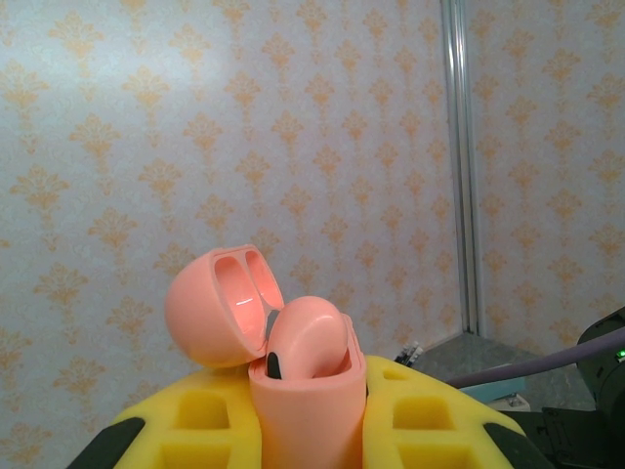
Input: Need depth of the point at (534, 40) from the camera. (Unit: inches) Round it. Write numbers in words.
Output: twenty-seven inches
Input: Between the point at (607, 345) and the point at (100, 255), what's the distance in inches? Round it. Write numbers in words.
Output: twenty-one inches
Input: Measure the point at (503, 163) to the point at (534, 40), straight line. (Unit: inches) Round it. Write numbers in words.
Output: nine inches
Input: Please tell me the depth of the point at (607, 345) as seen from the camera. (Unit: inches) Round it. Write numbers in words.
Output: eight inches
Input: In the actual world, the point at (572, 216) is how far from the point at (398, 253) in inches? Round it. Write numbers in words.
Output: thirteen inches
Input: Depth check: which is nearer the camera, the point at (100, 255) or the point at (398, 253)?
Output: the point at (100, 255)
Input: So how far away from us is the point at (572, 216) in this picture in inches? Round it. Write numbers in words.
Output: twenty-seven inches
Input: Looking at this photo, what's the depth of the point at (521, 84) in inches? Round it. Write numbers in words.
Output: twenty-nine inches
